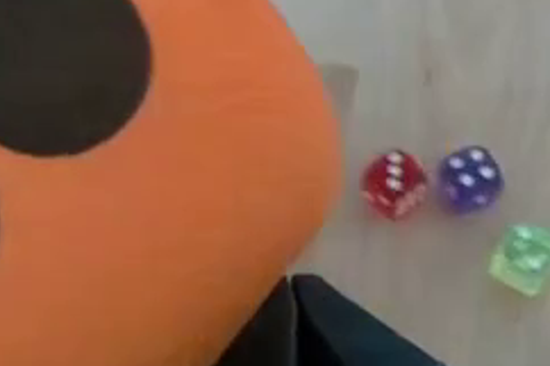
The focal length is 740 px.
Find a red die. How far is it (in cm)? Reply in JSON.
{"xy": [392, 185], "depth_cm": 20.8}
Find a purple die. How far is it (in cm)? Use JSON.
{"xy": [469, 173], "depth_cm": 20.6}
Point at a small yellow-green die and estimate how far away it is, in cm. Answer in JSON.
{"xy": [528, 253], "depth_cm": 19.1}
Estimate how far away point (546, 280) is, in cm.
18.7
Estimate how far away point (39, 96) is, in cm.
8.0
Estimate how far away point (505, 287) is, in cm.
18.9
